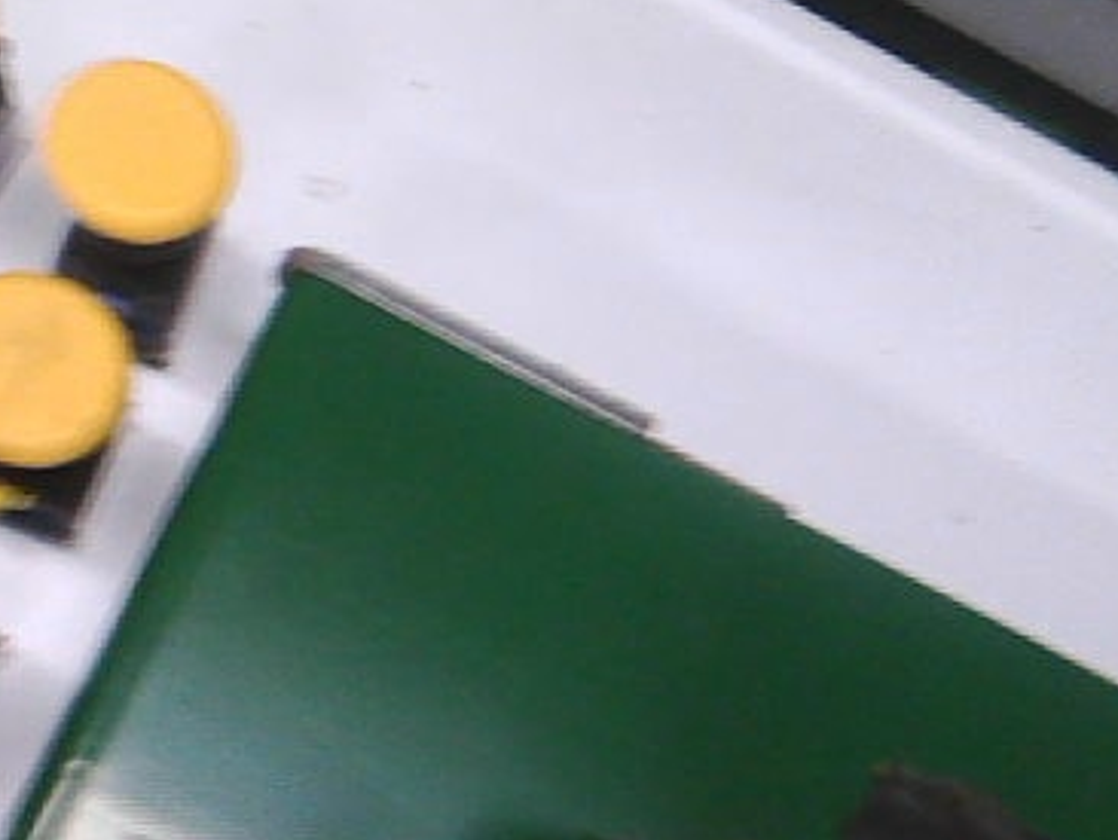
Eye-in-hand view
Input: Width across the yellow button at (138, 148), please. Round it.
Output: 4 centimeters
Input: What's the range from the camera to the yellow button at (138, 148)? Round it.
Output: 29 centimeters
